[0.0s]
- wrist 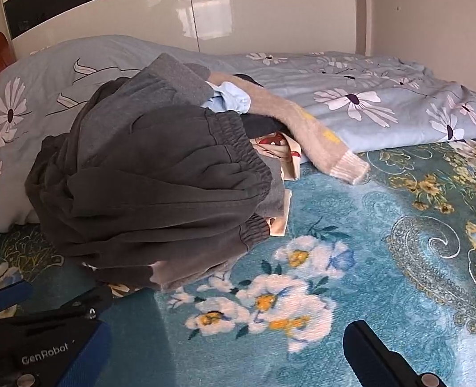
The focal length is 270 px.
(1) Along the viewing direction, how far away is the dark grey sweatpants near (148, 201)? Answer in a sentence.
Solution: It's roughly 29.4 centimetres from the lens.
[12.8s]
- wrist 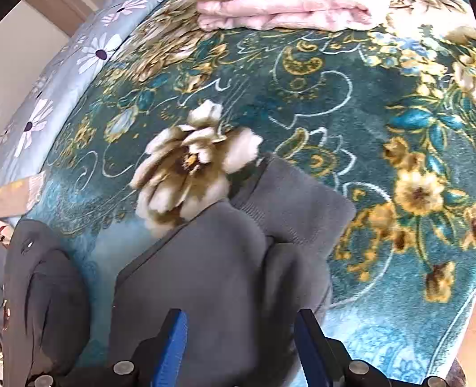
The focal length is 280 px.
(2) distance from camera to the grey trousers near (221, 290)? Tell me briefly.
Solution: Roughly 17.1 centimetres from the viewpoint.
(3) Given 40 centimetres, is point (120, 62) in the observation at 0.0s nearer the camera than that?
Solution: no
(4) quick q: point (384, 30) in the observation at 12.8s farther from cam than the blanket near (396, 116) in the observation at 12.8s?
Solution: yes
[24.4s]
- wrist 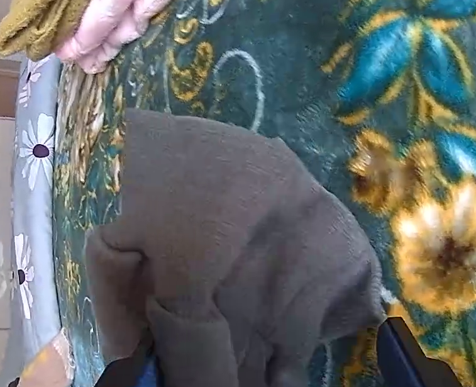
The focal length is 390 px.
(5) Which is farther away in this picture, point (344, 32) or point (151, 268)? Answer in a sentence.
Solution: It's point (344, 32).
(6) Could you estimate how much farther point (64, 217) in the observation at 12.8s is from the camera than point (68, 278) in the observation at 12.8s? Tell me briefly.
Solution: by 11.8 centimetres
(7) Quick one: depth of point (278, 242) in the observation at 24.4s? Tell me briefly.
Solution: 11.6 centimetres, roughly.
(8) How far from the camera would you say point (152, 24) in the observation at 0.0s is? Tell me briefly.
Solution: 128.5 centimetres.
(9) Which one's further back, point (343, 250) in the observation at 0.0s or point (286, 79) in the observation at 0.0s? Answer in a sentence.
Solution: That's point (286, 79) in the observation at 0.0s.
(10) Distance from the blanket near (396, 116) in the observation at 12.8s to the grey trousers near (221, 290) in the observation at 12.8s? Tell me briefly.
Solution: Roughly 21.1 centimetres in a straight line.
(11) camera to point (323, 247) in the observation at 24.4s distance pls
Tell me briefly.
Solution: Roughly 11.8 centimetres from the viewpoint.
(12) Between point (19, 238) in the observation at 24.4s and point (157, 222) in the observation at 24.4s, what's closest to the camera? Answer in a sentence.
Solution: Pretty sure it's point (157, 222) in the observation at 24.4s.
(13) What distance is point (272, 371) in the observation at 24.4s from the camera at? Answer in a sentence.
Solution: It's roughly 12.5 centimetres from the lens.
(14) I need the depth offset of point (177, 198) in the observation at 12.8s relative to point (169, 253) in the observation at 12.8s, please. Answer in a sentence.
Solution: Point (177, 198) in the observation at 12.8s sits 8.8 centimetres further back.
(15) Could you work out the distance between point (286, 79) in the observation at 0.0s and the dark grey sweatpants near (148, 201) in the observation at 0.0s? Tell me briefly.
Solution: Around 68.8 centimetres.
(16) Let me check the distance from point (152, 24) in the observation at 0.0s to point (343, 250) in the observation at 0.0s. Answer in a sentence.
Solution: The distance is about 154.2 centimetres.
